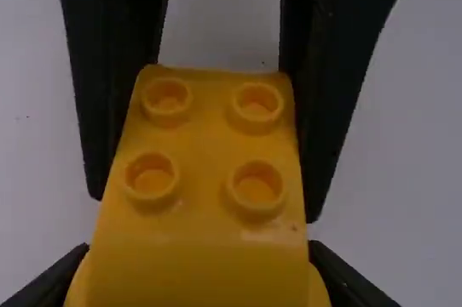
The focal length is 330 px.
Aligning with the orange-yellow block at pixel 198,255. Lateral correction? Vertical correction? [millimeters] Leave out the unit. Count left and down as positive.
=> [0, -32]
